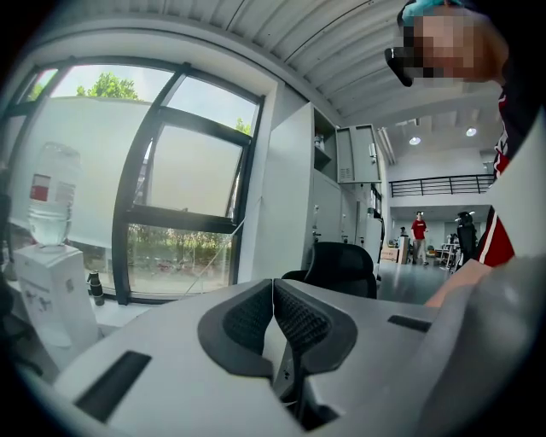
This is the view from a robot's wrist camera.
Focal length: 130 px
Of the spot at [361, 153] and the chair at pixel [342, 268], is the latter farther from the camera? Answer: no
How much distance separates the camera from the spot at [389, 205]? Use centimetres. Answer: 460.1 centimetres from the camera.
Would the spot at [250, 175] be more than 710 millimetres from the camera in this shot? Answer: yes
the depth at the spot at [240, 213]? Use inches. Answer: Somewhere near 43.4 inches.
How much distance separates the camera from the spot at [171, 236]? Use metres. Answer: Roughly 0.863 metres.
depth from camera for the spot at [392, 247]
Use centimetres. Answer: 361.3 centimetres or so.
